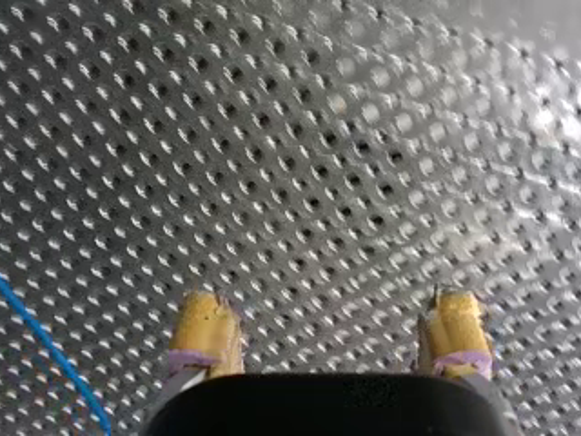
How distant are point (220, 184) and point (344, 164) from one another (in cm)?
7.5

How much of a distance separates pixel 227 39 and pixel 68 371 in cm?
24.7

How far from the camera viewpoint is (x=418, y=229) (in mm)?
327

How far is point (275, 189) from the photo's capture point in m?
0.331

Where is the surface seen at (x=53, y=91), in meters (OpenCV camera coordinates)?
(-0.137, -0.073, 0.330)

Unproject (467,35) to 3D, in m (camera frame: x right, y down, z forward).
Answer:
(0.096, -0.098, 0.294)

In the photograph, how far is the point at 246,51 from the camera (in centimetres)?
31.0

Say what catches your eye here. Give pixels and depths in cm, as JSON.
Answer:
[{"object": "perforated table", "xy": [572, 137], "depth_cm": 30.2}]

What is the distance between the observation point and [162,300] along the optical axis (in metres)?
0.359

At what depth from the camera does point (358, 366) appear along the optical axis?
0.358 meters

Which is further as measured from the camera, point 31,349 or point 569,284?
point 31,349

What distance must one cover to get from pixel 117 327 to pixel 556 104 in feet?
0.996

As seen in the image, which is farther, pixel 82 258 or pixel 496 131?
pixel 82 258

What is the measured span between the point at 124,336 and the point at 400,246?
193 mm

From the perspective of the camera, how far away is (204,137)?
12.84 inches

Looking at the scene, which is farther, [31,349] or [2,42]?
[31,349]

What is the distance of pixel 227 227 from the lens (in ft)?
1.120

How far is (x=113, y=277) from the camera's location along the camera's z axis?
35.8cm
